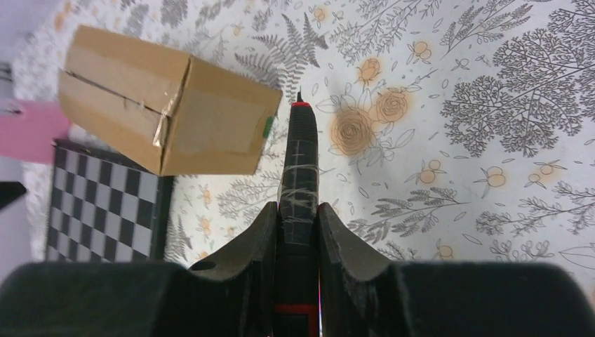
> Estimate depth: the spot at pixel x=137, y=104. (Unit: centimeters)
approx. 23.6 centimeters
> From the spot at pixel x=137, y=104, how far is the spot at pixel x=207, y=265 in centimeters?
approx. 20.7 centimeters
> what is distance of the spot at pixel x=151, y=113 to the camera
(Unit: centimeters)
approx. 22.6 centimeters
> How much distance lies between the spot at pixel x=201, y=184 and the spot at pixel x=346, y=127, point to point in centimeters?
approx. 20.0 centimeters
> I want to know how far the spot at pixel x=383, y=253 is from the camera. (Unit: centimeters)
approx. 8.3 centimeters
